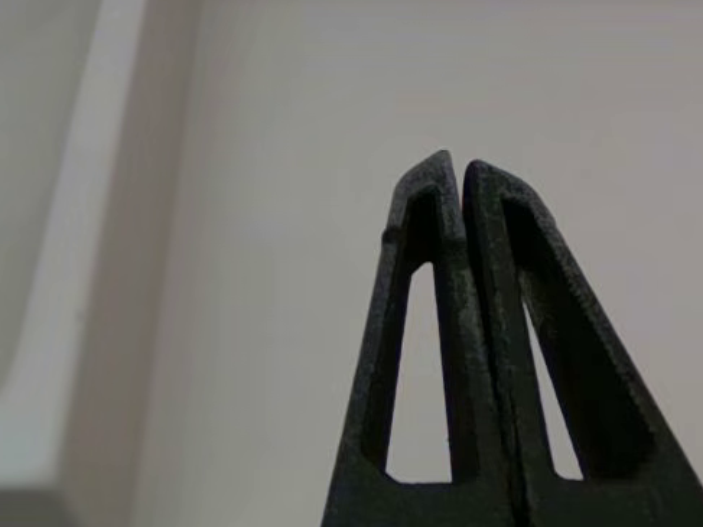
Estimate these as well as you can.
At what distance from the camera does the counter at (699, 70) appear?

351 millimetres

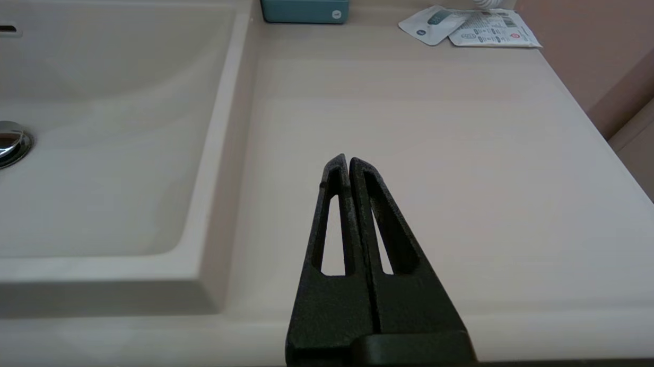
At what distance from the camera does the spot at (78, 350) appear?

222 millimetres

